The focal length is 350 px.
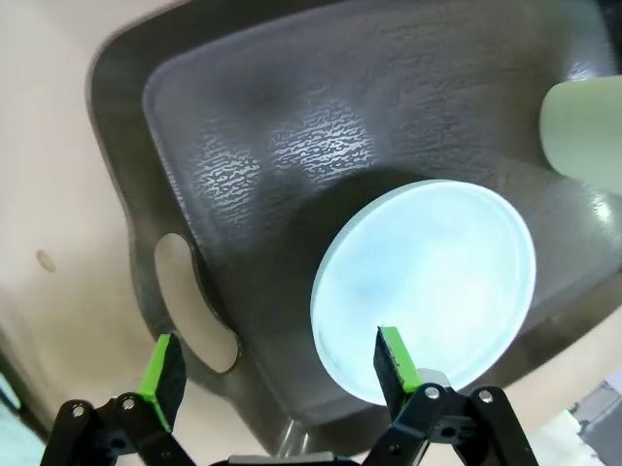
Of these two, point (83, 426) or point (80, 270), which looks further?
point (80, 270)

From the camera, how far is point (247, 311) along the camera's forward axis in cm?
19.7

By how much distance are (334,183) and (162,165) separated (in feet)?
0.293

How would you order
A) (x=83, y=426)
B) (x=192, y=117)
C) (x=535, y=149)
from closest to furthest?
(x=83, y=426)
(x=192, y=117)
(x=535, y=149)

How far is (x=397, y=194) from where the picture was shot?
135mm

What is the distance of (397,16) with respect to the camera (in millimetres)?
159

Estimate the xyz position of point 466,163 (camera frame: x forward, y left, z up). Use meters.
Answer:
(0.186, -0.095, 0.045)

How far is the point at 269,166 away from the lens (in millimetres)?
175

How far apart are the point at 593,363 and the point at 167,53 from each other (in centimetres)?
46.8

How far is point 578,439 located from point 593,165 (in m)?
0.475

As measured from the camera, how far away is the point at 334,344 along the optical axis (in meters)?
0.154

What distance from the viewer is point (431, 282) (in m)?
0.164

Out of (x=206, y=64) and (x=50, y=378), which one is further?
(x=50, y=378)

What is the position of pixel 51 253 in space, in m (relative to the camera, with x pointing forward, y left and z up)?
(0.176, 0.152, -0.008)

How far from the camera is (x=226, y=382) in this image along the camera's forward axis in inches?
7.38

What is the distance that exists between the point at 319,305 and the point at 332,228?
5.7cm

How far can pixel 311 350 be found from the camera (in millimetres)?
211

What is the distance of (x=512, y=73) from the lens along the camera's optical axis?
0.173 meters

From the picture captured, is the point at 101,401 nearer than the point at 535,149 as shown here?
No

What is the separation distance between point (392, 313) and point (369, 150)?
3.29 inches

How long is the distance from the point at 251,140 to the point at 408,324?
0.396 ft

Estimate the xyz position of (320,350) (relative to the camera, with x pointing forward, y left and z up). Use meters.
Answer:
(0.146, -0.007, -0.047)

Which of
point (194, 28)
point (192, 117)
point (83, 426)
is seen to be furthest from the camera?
point (192, 117)
